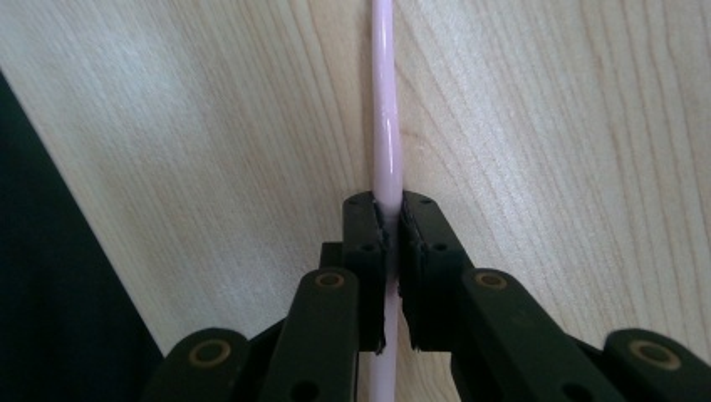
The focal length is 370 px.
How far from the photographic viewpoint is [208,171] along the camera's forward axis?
110 millimetres

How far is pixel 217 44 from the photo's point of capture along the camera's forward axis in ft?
0.331

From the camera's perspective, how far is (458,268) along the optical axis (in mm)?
74

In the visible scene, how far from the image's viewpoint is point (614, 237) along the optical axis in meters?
0.113

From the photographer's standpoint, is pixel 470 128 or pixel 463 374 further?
pixel 470 128

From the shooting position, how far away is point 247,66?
0.102 meters

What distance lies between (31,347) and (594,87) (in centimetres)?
20.1

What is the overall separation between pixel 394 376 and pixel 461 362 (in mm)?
44

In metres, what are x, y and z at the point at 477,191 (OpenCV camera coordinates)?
(0.037, -0.003, 0.110)

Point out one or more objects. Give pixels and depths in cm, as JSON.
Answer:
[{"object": "handle", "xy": [386, 118], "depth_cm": 10.4}]

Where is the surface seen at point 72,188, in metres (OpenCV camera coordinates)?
(-0.087, -0.004, 0.112)

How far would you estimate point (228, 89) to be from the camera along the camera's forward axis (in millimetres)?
104

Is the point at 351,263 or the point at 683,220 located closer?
the point at 351,263

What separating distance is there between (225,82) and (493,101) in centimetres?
7.7

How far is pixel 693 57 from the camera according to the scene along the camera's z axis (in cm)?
10.0

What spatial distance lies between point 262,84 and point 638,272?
13.0 centimetres

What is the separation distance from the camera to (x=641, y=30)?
0.099m

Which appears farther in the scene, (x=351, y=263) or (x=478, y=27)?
(x=478, y=27)
